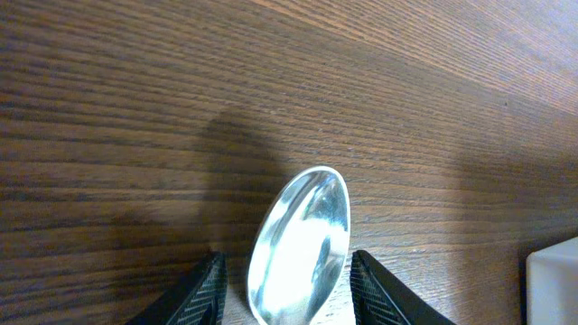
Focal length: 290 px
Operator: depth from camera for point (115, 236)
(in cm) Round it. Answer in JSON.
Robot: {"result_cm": 9}
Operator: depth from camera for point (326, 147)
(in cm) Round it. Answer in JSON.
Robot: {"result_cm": 12}
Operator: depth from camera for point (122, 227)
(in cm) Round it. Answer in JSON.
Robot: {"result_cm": 9}
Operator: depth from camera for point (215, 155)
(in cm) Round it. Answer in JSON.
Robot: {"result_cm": 10}
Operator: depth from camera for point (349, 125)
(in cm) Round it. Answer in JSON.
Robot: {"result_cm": 13}
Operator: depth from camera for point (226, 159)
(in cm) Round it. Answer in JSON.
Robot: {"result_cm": 10}
